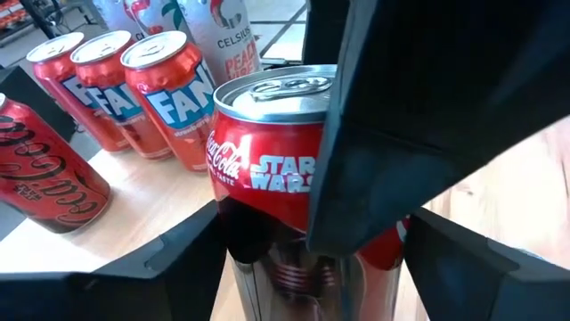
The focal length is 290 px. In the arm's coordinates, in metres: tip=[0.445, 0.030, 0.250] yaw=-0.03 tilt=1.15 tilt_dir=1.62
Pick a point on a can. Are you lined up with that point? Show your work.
Can: at (267, 169)
Where the gripper would land if lowered straight down: (314, 213)
Error right in the picture ≈ -0.008 m
Error up in the picture ≈ -0.015 m (measured parallel to the ground, though from here the point appears above the landing spot)
Picture right, in the arm's axes = (cos(yaw), sin(yaw)) = (cos(-0.03), sin(-0.03)) = (1.000, -0.030)
Picture up, in the arm's axes = (-sin(yaw), cos(yaw)) = (0.030, 1.000)
Move = error right · picture right + error up · picture up = -0.008 · (1.000, -0.030) + (-0.015) · (0.030, 1.000) = (-0.008, -0.015) m
Goal = tip + move = (0.445, 0.030) + (-0.008, -0.015) = (0.437, 0.015) m
Distance to move = √((-0.008)² + (-0.015)²) = 0.017 m
Lined up (within 0.02 m)? 0.017 < 0.02, so yes
